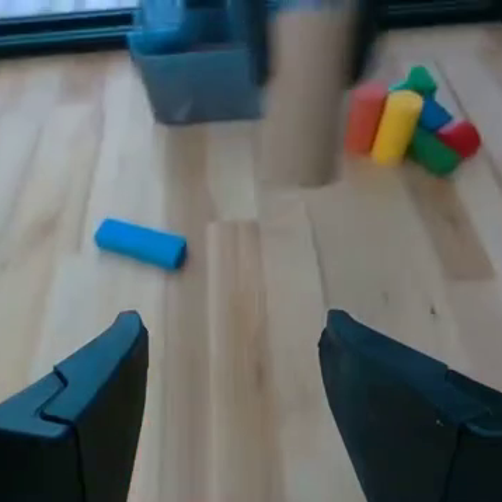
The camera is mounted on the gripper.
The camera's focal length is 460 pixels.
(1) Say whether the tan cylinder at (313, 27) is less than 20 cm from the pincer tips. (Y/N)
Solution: Y
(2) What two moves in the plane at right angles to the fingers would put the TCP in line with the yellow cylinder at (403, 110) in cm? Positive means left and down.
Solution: -16.9, -4.2
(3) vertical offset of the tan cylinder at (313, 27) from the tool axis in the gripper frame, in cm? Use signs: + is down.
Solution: -7.6
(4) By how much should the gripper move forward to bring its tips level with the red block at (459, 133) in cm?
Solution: 33.0
